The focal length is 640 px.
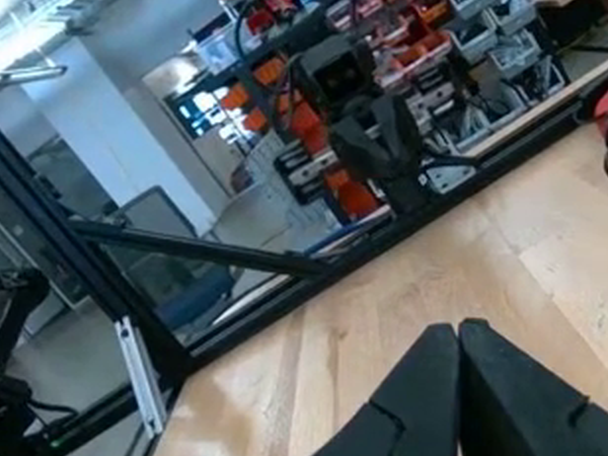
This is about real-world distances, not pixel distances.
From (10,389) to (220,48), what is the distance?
7.740 ft

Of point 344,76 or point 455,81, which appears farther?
point 455,81

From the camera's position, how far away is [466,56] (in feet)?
7.556

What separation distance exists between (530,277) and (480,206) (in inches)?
8.49

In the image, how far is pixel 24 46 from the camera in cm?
501.3

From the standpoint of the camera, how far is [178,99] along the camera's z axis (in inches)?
197.07

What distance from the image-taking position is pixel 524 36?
224.3 cm

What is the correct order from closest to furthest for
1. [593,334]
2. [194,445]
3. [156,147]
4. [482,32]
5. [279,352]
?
[593,334], [194,445], [279,352], [482,32], [156,147]

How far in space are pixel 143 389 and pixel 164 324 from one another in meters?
0.094

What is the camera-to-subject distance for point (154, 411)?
74.1cm

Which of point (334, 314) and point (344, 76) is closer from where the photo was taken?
point (344, 76)

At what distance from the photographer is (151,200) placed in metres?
3.716

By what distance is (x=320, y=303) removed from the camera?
0.755 m

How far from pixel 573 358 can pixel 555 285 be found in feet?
0.307

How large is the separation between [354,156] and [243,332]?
33.1 cm

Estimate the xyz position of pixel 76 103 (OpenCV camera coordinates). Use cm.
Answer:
(-172.6, -95.5, 520.2)

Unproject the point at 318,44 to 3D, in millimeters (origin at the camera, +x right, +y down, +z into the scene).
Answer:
(15, -166, 584)

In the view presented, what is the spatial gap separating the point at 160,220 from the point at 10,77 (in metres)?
2.148

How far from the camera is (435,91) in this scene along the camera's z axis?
238.7cm

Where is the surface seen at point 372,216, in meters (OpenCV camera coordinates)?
(0.092, -0.016, 0.843)

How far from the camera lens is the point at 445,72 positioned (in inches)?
93.05

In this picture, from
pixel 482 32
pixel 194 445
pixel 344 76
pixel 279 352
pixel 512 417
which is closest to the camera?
pixel 512 417

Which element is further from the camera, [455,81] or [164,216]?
[164,216]
